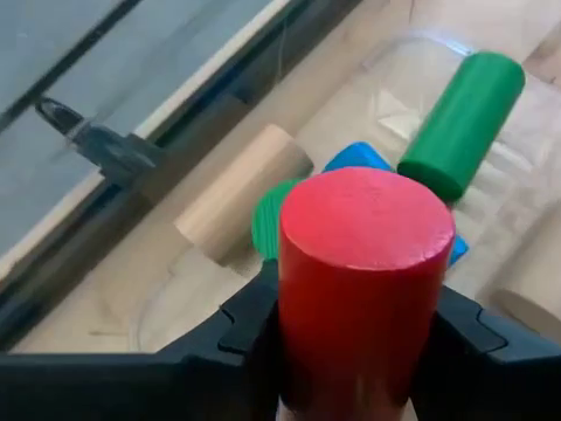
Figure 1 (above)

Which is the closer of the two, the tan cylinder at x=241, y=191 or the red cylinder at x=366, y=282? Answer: red cylinder
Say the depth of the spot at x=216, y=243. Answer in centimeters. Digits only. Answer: 15.5
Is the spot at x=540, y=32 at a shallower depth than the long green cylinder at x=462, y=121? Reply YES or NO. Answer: NO.
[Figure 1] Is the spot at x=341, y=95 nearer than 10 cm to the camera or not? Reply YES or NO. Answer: NO.
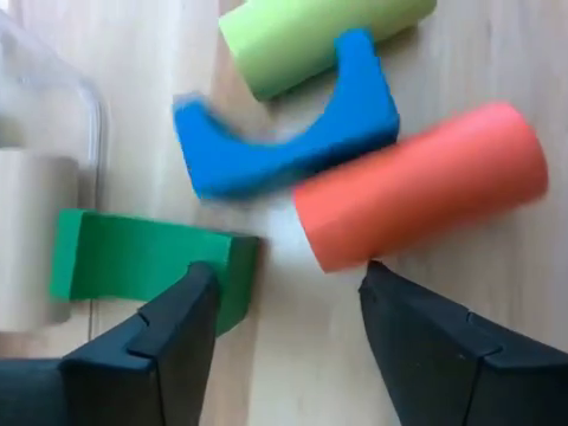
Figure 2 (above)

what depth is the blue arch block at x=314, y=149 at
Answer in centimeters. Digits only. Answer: 9.0
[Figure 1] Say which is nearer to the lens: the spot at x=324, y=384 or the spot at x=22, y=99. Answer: spot at x=324, y=384
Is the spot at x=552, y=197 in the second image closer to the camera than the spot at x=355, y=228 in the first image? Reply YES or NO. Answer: NO.
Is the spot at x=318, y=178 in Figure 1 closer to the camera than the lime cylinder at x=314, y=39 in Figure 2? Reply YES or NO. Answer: YES.
